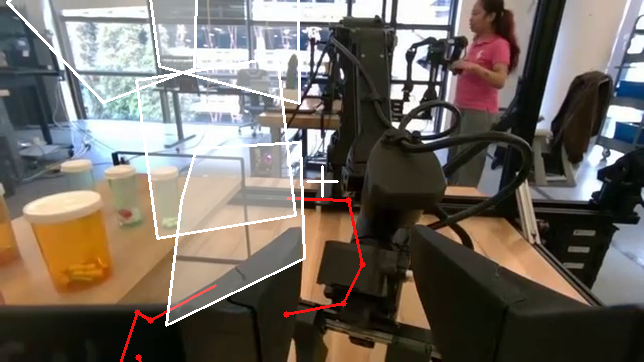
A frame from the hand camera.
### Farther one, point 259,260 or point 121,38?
point 121,38

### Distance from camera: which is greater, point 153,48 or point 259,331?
point 153,48

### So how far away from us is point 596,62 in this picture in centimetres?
335.2

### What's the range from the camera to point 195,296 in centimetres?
6.2

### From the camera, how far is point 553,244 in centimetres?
73.0

